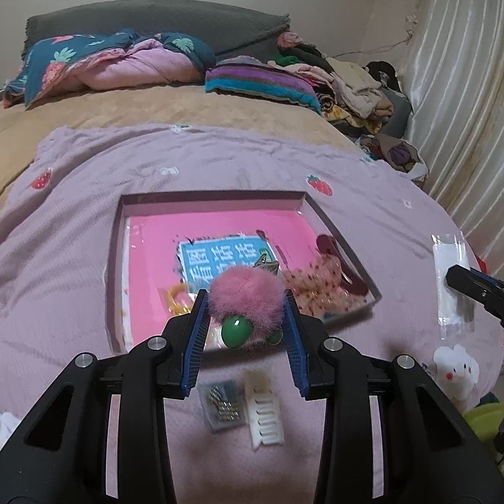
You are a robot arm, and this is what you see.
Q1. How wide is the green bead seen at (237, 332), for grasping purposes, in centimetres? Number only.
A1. 1.3

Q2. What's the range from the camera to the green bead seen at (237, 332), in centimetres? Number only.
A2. 9.7

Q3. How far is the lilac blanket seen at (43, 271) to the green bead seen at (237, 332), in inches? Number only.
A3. 10.8

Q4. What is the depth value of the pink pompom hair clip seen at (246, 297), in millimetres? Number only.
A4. 99

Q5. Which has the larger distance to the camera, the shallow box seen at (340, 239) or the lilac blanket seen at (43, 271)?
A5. shallow box

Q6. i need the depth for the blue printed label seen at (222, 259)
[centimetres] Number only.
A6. 30.9

